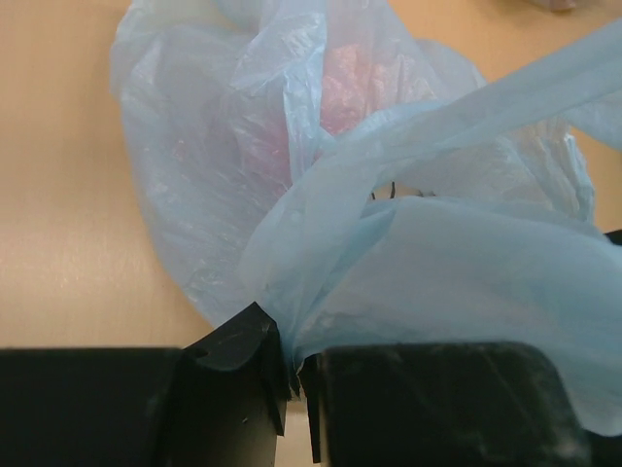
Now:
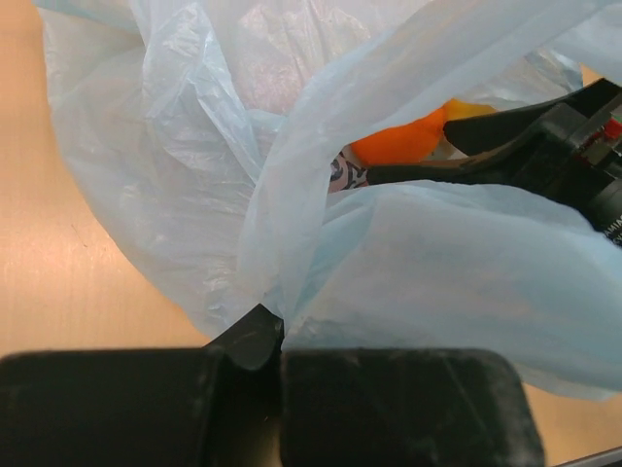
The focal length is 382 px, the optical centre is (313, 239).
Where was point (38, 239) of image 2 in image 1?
[122, 272]
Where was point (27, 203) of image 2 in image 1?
[113, 237]
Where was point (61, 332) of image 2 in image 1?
hidden
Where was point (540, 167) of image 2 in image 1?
moved
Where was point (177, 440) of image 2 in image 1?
on the gripper
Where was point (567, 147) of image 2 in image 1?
moved
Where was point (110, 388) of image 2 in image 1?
on the gripper
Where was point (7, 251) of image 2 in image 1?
[94, 283]
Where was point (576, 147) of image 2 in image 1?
moved
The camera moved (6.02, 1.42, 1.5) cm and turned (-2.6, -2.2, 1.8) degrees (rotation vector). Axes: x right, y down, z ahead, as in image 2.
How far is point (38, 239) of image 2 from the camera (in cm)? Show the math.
Same point in image 1: (122, 272)
Lens distortion: small
With the camera's turn undone = (122, 272) rotated by (2.6, 2.2, -1.8) degrees = (141, 260)
Disparity in x = 141 - 38 = 103 px
Pixels from centre = 141 - 313 = -172 px
Depth = (focal length * move right - pixels from centre * move ahead) / disparity = (382 * 6.02 - (-172) * 1.5) / 103 = (2299.64 - (-258)) / 103 = 2557.64 / 103 = 24.8 cm
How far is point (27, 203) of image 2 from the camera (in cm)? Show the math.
Same point in image 1: (113, 237)
Lens distortion: small
With the camera's turn undone = (113, 237) rotated by (2.6, 2.2, -1.8) degrees = (131, 226)
Disparity in x = 131 - 27 = 104 px
Pixels from centre = 131 - 313 = -182 px
Depth = (focal length * move right - pixels from centre * move ahead) / disparity = (382 * 6.02 - (-182) * 1.5) / 104 = (2299.64 - (-273)) / 104 = 2572.64 / 104 = 24.7 cm
